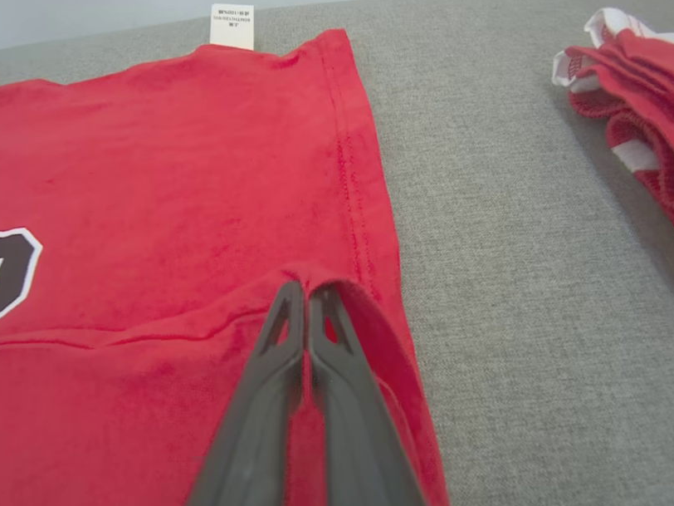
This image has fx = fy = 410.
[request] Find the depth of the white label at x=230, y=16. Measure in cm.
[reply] Approximately 23.9 centimeters.
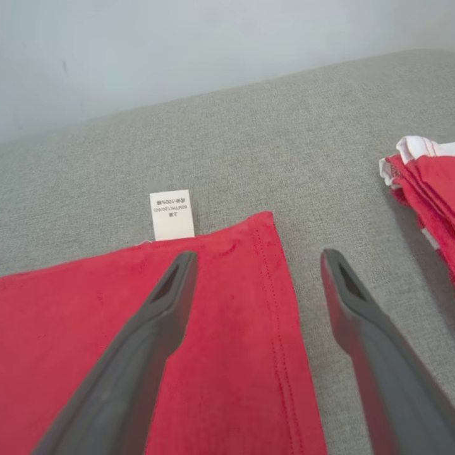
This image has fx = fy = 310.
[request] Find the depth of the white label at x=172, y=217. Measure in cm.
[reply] Approximately 20.0 centimeters.
